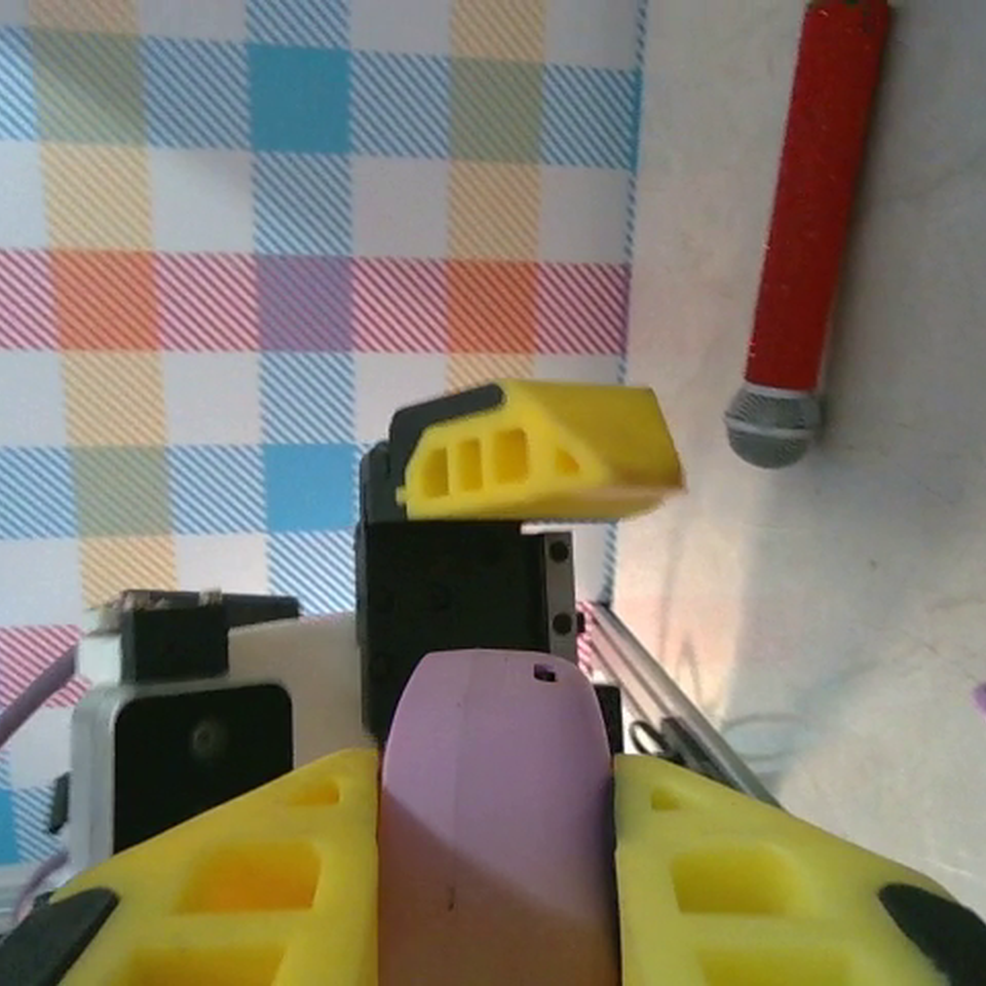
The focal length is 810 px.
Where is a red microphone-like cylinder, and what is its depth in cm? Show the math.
Location: (773, 415)
Edges: (772, 223), (846, 238)
Apparent size = √((846 − 772)² + (238 − 223)²) = 76 px
True size ≈ 3.7 cm
Depth = focal length × true size ÷ apparent size = 810 × 3.7 ÷ 76 = 39.4 cm
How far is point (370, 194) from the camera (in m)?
0.735
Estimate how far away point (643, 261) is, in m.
0.704
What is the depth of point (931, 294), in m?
0.362
